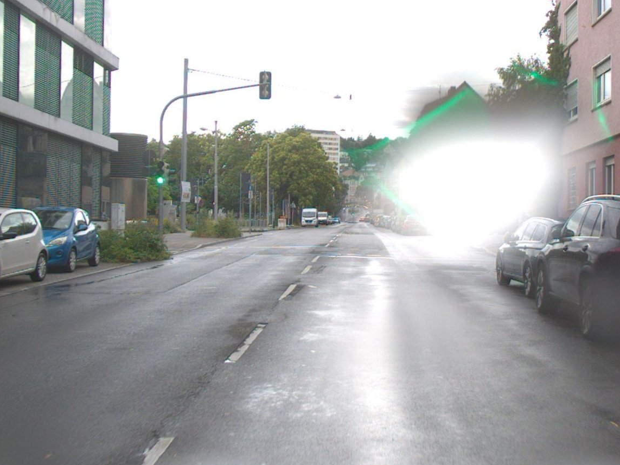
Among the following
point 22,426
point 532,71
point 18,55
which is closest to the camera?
point 22,426

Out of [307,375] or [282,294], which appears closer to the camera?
[307,375]

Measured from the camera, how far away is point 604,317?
34.1 feet

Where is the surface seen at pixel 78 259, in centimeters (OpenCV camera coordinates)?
(-562, 62, 2189)

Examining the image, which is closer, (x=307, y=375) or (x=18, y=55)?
(x=307, y=375)

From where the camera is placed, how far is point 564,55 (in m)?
33.3

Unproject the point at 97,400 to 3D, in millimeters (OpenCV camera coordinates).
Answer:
(-1695, 1278, 7219)

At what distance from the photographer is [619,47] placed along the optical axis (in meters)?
26.3

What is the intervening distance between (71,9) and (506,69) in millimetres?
51050

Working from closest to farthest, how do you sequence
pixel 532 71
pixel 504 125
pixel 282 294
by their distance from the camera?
pixel 282 294 → pixel 504 125 → pixel 532 71

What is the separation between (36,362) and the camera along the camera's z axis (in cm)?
899

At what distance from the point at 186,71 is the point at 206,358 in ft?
153

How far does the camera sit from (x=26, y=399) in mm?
7206

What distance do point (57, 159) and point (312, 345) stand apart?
85.4 ft

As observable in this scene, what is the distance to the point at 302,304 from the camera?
46.6 feet

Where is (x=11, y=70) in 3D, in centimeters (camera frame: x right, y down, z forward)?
(-975, -506, 2951)

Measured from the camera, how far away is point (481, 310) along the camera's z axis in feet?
45.3

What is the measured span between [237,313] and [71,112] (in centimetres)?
2467

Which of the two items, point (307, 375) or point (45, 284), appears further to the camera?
point (45, 284)

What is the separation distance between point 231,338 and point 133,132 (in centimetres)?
4173

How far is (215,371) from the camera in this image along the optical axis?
27.5ft

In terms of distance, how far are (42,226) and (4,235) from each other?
205 cm

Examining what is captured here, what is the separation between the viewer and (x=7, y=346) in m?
10.1
